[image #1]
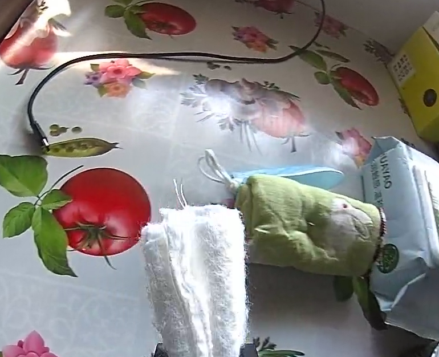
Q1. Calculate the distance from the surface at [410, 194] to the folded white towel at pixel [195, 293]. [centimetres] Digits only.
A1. 22.7

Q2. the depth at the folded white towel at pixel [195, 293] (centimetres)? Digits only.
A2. 10.2

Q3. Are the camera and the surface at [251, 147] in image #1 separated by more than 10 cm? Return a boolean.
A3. True

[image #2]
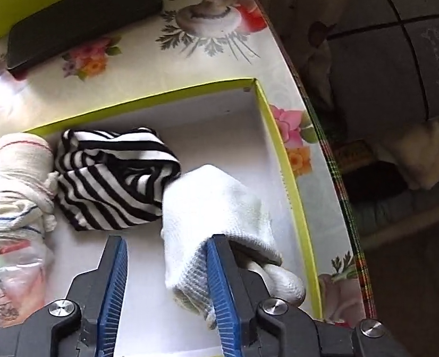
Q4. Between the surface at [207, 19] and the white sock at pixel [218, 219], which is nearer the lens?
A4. white sock at pixel [218, 219]

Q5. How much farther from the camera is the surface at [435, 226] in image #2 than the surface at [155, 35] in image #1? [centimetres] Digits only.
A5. 22.6

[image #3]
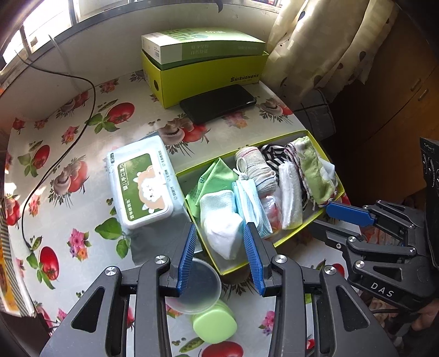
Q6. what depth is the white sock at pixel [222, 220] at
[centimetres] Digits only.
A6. 19.9

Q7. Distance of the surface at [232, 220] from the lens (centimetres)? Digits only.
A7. 19.3

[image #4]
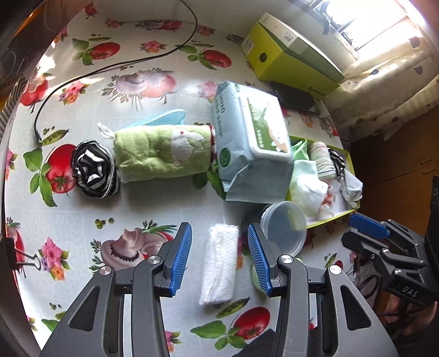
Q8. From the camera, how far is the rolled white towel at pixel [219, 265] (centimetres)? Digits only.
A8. 17.6

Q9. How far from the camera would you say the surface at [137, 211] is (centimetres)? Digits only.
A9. 18.0

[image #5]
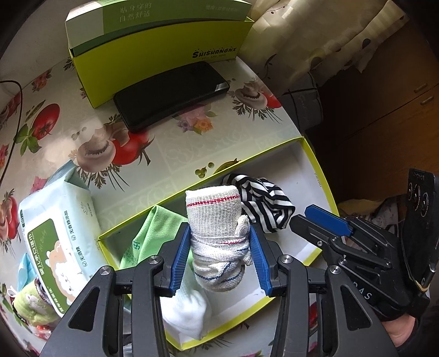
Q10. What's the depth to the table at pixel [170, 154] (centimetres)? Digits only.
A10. 19.3

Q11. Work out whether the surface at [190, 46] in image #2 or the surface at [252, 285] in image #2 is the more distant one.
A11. surface at [190, 46] in image #2

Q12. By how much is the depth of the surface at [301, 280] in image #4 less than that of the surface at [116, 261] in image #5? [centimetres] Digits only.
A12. 7.1

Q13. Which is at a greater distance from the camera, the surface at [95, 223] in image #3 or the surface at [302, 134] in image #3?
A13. surface at [302, 134] in image #3

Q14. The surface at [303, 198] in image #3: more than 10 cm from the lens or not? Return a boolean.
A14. True

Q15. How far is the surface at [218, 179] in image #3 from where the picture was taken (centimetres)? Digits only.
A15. 24.4

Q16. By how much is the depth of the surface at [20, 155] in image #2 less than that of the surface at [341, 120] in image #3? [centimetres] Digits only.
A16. 51.0

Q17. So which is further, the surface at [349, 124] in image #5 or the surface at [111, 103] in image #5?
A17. surface at [349, 124] in image #5

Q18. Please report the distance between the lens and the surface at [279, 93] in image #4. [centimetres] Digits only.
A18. 32.6

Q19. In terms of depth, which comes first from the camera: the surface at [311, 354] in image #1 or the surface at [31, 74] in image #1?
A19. surface at [311, 354] in image #1

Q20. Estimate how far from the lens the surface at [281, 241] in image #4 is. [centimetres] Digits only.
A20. 17.6

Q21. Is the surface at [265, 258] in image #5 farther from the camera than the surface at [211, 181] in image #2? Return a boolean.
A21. False

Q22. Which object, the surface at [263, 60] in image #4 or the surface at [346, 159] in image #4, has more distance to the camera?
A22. surface at [346, 159] in image #4

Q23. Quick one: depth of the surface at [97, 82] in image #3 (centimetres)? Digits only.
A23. 30.6

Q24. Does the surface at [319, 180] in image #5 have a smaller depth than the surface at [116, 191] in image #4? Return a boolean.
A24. False

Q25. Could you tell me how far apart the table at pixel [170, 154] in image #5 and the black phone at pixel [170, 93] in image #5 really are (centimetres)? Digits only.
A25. 8.8

